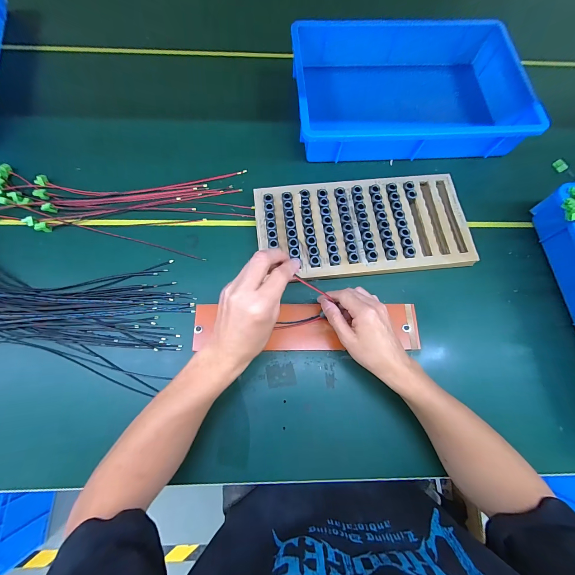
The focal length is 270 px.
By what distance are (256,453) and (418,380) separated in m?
0.238

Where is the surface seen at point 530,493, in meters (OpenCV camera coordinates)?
(0.267, 0.226, 0.296)

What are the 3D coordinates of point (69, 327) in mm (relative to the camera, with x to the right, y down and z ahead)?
(-332, 62, 410)

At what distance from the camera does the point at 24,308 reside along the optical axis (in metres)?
0.413

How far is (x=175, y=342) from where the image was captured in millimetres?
413

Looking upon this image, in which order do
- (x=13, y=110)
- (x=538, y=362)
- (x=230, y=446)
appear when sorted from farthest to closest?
(x=13, y=110)
(x=538, y=362)
(x=230, y=446)

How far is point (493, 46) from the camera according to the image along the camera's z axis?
536 mm

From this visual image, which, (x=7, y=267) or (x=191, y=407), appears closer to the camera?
(x=191, y=407)

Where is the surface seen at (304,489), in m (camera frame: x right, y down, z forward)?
(0.025, 0.286, 0.382)

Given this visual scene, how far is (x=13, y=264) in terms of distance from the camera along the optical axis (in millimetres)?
439

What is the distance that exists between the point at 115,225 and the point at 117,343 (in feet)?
0.671

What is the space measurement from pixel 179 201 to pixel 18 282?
0.927 feet

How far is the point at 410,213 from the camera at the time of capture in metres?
0.462

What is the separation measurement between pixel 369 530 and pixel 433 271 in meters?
0.371

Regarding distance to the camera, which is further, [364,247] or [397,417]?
[364,247]

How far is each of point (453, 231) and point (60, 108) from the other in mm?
776

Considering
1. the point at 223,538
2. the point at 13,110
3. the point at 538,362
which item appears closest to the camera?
the point at 223,538

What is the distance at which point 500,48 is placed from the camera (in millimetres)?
524

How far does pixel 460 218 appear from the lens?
0.467 meters

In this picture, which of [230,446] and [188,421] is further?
[230,446]

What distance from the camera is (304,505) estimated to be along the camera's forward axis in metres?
0.365

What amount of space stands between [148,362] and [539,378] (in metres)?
0.594

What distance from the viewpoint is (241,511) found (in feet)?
1.127
